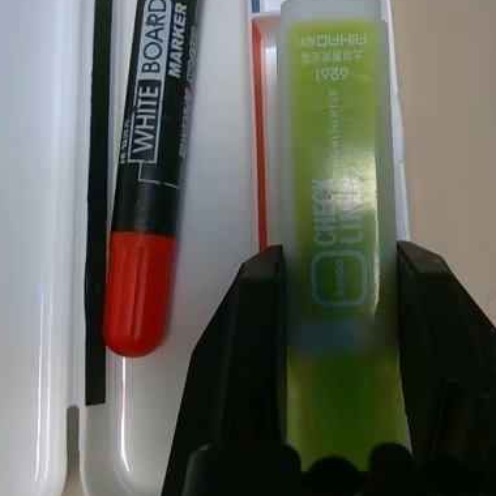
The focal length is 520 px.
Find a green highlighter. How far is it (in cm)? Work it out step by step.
Location: (337, 169)
Edge pixels: (281, 234), (394, 230)
Span in the image = sqrt((394 - 281)^2 + (234 - 230)^2) = 113 px
Physical span: about 2.5 cm
Distance from the camera = focal length * physical span / span in the image = 520 * 2.5 / 113 = 11.5 cm
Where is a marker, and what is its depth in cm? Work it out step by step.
Location: (158, 101)
Edge pixels: (122, 138), (185, 145)
Span in the image = sqrt((185 - 122)^2 + (145 - 138)^2) = 63 px
Physical span: about 1.7 cm
Distance from the camera = focal length * physical span / span in the image = 520 * 1.7 / 63 = 14.0 cm
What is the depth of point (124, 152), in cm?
14.1
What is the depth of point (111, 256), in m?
0.14
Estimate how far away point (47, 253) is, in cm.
13.9
